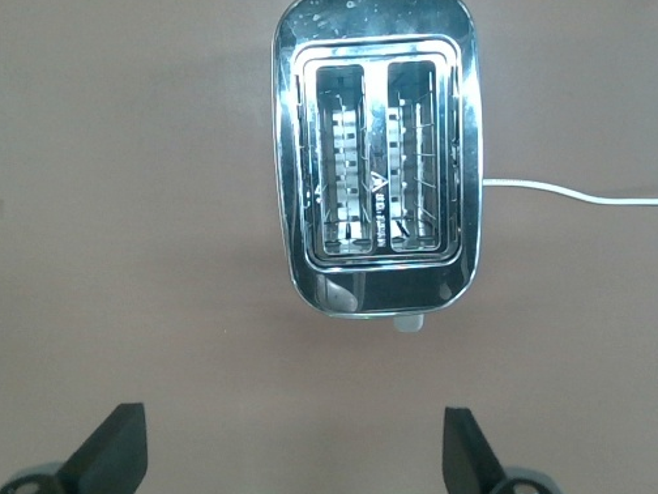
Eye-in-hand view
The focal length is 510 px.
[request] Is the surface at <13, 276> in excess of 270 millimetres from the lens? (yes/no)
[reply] yes
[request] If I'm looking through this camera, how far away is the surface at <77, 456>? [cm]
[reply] around 12.2 centimetres
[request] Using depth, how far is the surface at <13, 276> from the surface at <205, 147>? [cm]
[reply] around 27.5 centimetres
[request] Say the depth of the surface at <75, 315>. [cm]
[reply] around 59.7 centimetres
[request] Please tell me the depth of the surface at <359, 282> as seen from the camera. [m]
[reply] around 0.394 metres
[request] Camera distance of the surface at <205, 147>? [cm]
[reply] around 55.6 centimetres
